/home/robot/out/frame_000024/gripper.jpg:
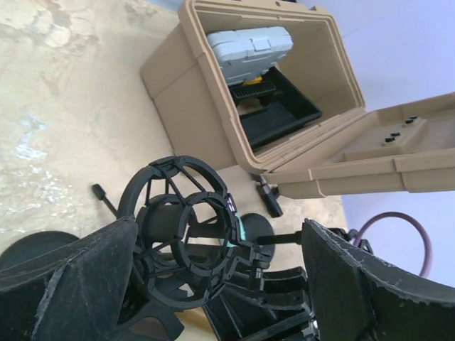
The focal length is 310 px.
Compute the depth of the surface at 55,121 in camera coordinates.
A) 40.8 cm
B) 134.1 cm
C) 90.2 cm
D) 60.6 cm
A)
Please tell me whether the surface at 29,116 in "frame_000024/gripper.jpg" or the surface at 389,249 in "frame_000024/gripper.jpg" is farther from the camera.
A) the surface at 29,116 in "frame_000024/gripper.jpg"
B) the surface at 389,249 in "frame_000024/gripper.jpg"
B)
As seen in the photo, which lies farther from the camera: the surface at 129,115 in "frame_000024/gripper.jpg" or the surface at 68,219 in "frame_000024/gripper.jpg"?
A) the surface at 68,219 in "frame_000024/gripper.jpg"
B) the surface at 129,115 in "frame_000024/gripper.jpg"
B)
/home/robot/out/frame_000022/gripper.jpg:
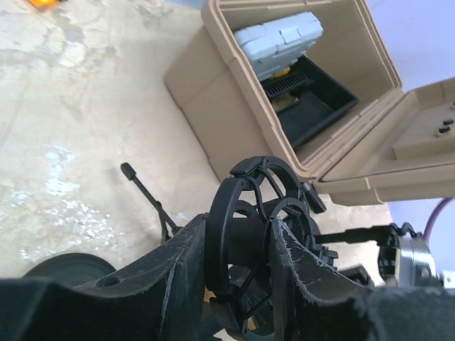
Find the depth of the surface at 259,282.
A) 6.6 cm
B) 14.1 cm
B)
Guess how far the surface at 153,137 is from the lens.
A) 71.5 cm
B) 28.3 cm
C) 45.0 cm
C)
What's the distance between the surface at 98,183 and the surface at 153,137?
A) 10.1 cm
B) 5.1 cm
A)
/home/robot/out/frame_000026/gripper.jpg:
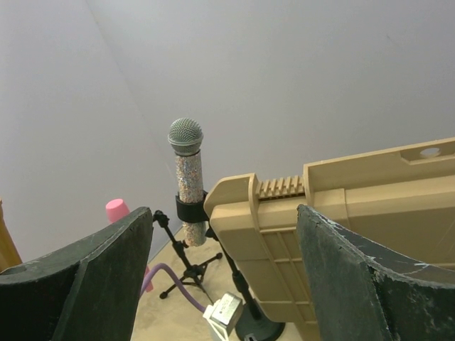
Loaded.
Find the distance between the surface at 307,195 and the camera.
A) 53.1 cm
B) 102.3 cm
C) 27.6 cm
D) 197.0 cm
C)
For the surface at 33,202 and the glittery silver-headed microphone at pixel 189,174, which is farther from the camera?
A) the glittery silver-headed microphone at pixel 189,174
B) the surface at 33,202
B)
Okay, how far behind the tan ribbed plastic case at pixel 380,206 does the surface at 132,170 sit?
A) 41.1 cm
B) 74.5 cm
B)
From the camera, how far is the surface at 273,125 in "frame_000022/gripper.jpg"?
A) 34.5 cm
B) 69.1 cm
A)
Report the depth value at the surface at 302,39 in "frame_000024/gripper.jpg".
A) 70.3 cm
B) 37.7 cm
A)
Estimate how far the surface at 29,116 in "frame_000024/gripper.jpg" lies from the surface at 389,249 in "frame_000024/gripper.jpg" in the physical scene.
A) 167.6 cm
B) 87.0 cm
B)
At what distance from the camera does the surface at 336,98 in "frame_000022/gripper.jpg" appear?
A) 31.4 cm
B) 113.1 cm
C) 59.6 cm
C)
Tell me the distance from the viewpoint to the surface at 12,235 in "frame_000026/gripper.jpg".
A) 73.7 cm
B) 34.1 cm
A)
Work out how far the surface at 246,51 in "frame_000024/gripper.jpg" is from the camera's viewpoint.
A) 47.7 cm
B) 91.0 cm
A)
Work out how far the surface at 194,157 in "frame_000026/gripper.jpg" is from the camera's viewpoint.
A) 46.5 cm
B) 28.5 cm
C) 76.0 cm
A)
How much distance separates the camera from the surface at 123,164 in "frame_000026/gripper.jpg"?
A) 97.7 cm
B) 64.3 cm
A)
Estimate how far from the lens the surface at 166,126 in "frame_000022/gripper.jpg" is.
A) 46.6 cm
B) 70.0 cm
A)
